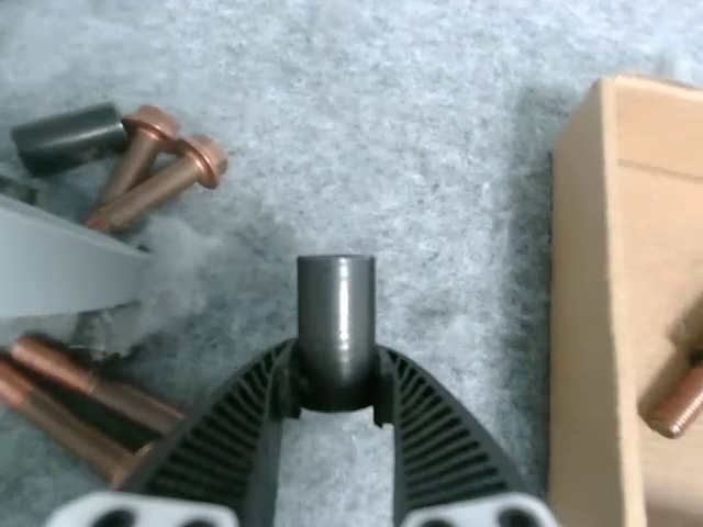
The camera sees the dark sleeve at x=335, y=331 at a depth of 114 mm.
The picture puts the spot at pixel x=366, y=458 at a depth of 150 mm.
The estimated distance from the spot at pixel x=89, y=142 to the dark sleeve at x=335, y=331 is 112 mm.
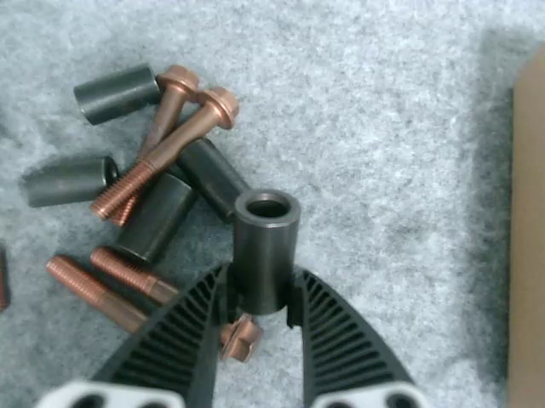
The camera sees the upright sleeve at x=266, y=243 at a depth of 106 mm.
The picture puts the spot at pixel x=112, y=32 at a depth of 187 mm.
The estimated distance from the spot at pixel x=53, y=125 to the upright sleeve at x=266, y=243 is 126 mm.
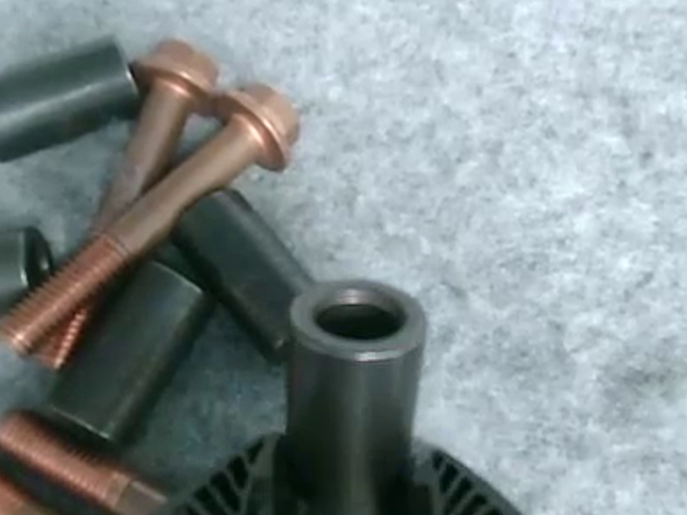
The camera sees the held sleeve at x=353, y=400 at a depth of 106 mm.
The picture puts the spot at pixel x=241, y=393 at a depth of 161 mm.
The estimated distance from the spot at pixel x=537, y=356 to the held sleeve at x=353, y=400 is 69 mm.
